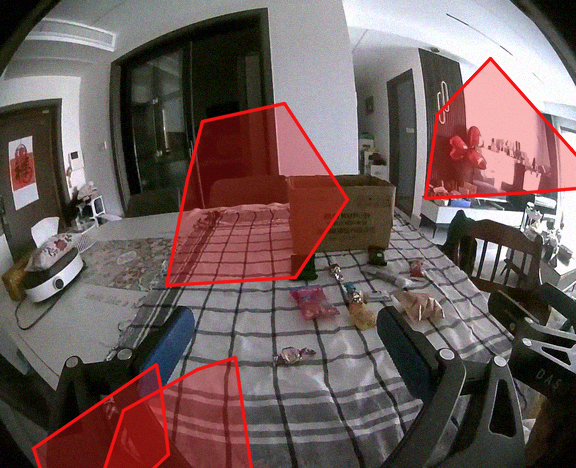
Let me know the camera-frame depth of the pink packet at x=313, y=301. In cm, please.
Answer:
About 32cm.
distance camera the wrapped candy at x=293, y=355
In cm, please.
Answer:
About 25cm.
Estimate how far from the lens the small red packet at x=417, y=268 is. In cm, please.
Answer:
About 37cm.
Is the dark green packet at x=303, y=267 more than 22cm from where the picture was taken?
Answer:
Yes.
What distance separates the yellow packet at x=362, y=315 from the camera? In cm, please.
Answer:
About 29cm.
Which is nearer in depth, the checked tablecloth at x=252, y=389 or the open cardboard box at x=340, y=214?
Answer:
The checked tablecloth.
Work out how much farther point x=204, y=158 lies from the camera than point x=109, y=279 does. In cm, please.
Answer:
About 125cm.
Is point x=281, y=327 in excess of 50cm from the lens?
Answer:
No.
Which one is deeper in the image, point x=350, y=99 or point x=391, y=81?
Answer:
Point x=391, y=81.
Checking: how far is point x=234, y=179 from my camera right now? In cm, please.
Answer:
About 96cm.
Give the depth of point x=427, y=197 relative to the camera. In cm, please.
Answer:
About 217cm.
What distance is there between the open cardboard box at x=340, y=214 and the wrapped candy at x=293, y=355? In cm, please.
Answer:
About 31cm.
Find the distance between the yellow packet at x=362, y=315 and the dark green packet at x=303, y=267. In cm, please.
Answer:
About 17cm.
